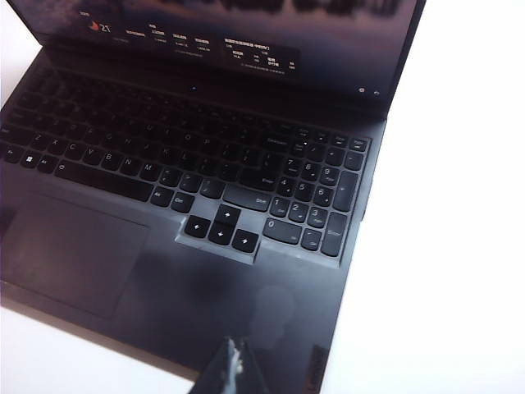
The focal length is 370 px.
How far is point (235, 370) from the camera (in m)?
0.09
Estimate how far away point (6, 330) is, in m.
0.31
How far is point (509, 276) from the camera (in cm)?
28.6
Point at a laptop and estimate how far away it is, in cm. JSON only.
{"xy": [190, 143], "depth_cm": 33.2}
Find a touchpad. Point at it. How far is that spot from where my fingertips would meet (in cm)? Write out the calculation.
Where the fingertips would meet: pixel (232, 341), depth: about 9.6 cm
Touchpad: pixel (71, 254), depth: about 30.3 cm
Ahead = object depth - fingertip depth = 30.3 - 9.6 = 20.7 cm
Right of the fingertips: about -14.9 cm
Down from the fingertips: about 1.0 cm
Distance = sqrt(ahead^2 + right^2 + down^2) = sqrt(20.7^2 + (-14.9)^2 + 1.0^2) = 25.5 cm
